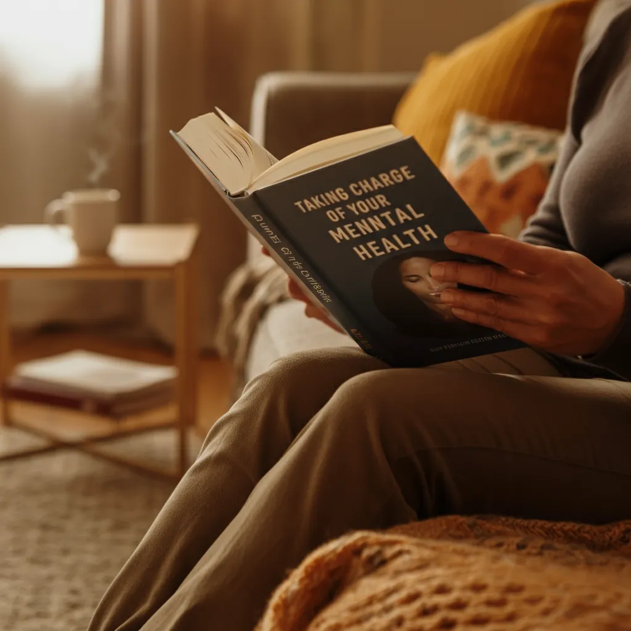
Operator: Estimate the real-world distance between the beige throw blanket near (246, 310) and the spot at (402, 407). [cm]
Robot: 69.7 cm
Operator: 64 cm — is the book cover near (373, 251) closer than that to the camera? (Y/N)
Robot: N
Operator: Say the depth of the beige throw blanket near (246, 310). [cm]
Robot: 175.9 cm
Operator: Camera-to-spot at (402, 407) range (cm)?
Robot: 108.5 cm
Operator: does the spot at (86, 526) sit further than 270 cm away from the lens
(Y/N)
Robot: N
Operator: Depth reading at the spot at (508, 495) (cm)?
Robot: 110.7 cm
Operator: How far back from the lens is the spot at (621, 320) (cm)?
Robot: 112.2 cm
